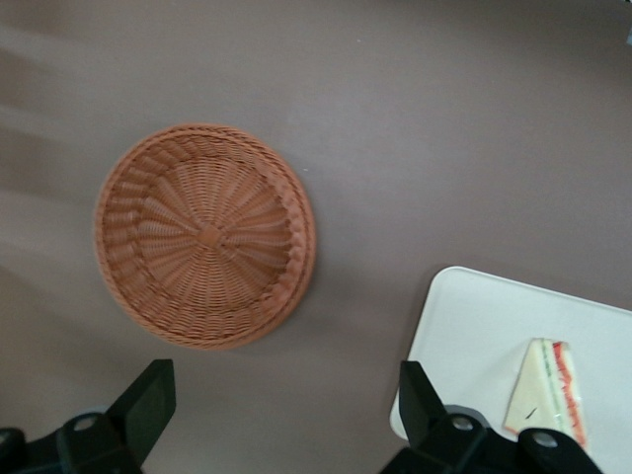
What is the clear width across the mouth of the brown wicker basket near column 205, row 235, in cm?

27 centimeters

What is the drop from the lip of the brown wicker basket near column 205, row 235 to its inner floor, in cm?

4 centimeters

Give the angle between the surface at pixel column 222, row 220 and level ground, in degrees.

2 deg

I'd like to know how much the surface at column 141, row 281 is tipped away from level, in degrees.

51 deg

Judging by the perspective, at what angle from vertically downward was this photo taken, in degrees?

7 deg

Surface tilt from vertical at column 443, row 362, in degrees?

89 deg

